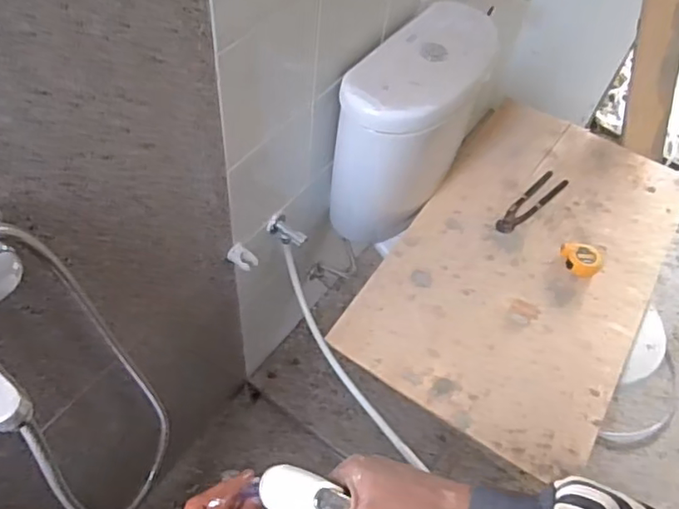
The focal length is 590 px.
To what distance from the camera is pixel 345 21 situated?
0.93m

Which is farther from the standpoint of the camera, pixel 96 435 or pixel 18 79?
pixel 96 435

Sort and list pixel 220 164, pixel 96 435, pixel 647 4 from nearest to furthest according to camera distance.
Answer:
pixel 220 164, pixel 96 435, pixel 647 4

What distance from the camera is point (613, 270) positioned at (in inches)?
47.55

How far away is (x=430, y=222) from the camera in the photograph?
48.25 inches

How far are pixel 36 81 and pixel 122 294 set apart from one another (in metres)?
0.35

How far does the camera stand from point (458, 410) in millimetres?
990

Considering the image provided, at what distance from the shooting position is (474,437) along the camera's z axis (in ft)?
3.21

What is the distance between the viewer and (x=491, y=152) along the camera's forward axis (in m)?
1.33

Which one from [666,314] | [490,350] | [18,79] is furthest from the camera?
[666,314]

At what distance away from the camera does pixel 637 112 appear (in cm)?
149.0

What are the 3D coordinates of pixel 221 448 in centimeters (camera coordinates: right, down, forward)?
(-28.5, 47.0, 143.7)

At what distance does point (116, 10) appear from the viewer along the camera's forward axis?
1.782 feet

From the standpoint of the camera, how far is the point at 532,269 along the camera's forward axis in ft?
3.82

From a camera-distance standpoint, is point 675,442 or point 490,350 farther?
point 675,442

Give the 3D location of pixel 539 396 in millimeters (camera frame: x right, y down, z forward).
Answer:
(342, 242, 1015)

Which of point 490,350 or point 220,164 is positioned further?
point 490,350

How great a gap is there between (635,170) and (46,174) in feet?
4.07

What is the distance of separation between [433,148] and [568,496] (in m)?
0.81

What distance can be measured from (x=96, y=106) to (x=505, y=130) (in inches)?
39.53

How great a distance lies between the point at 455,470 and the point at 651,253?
2.111 ft

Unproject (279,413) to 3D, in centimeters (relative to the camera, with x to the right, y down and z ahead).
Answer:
(-14.9, 39.4, 147.1)

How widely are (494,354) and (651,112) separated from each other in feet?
2.75
